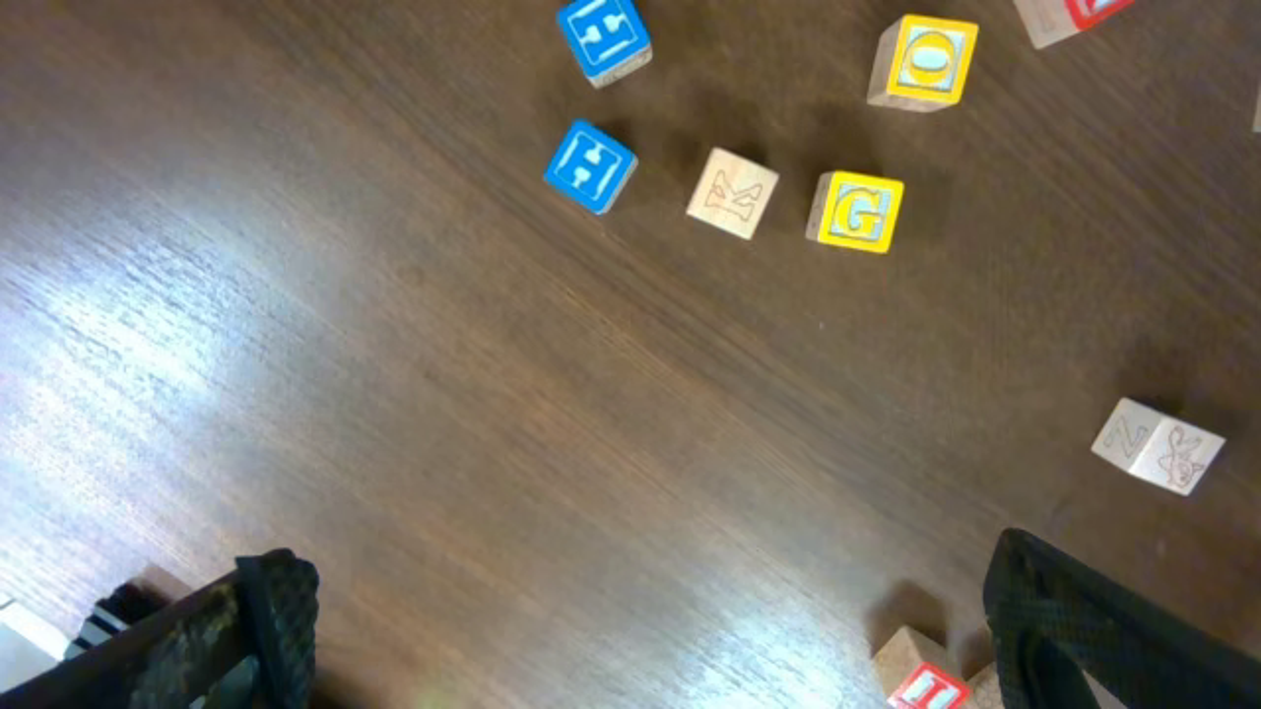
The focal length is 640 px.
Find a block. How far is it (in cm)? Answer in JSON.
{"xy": [1149, 444], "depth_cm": 28.5}
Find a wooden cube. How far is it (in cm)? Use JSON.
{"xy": [737, 184], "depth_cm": 27.3}
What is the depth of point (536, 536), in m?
0.354
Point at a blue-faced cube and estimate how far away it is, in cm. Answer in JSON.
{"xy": [594, 164], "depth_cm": 27.7}
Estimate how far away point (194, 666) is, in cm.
7.0
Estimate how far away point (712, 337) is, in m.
0.320
